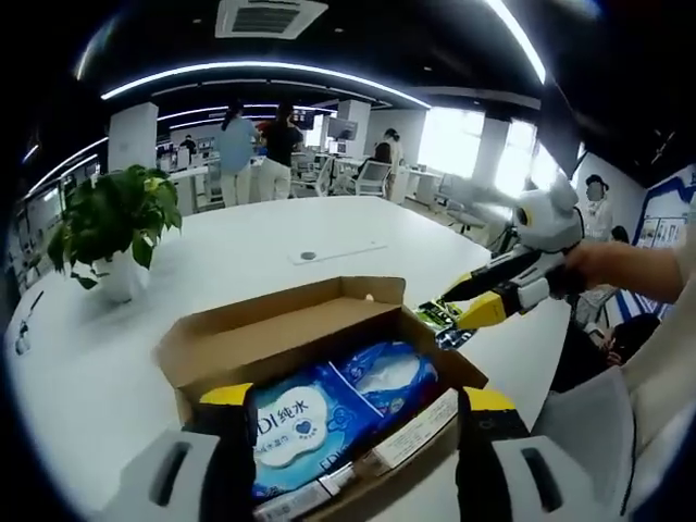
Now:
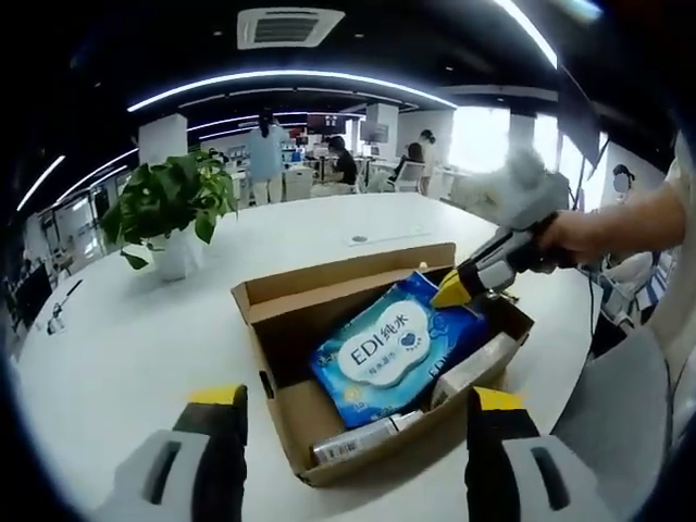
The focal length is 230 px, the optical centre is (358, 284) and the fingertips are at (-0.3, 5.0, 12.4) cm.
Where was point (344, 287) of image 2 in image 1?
[280, 325]
